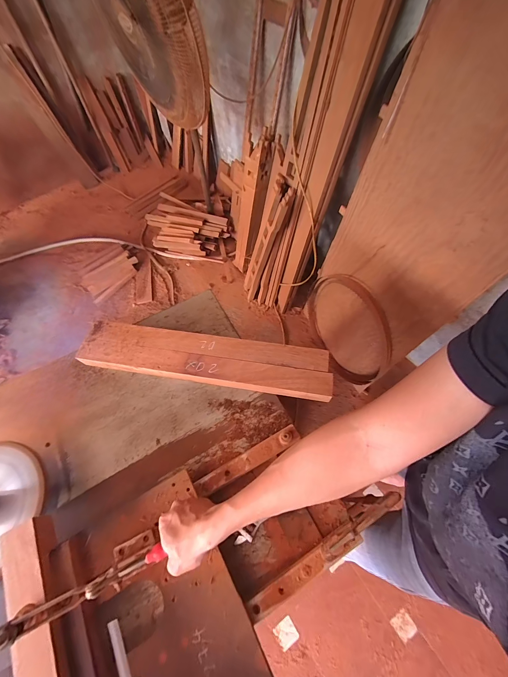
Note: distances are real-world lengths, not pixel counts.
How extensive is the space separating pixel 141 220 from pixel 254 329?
3.921 ft

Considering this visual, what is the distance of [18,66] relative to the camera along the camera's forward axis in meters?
1.624

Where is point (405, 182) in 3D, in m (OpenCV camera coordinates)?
(0.478, -0.490, 0.859)

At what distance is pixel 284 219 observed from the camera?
3.898ft

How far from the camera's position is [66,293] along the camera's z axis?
181.7cm

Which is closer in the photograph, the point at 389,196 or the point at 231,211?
the point at 389,196

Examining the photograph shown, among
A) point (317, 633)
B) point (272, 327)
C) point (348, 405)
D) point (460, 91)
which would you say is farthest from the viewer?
point (272, 327)

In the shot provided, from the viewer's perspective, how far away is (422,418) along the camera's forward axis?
10.57 inches

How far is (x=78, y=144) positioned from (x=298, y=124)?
6.266 ft

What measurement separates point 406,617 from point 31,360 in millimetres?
2145

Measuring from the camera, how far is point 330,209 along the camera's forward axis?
1356 millimetres

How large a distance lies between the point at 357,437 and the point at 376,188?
3.131 feet

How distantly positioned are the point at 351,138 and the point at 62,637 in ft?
4.959

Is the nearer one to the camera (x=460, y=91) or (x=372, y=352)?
(x=460, y=91)

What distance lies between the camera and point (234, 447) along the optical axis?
601 mm

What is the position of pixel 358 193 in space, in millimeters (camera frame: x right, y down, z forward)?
(390, -541, 1015)

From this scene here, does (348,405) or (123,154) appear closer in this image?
(348,405)

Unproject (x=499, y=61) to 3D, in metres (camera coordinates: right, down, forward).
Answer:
(0.530, -0.600, 0.590)

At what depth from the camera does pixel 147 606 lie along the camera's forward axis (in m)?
0.489

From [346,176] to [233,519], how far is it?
4.462ft

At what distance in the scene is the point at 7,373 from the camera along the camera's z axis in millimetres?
1543

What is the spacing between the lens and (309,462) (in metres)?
0.324

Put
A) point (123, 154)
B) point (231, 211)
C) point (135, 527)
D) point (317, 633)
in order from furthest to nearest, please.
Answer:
point (123, 154), point (231, 211), point (317, 633), point (135, 527)
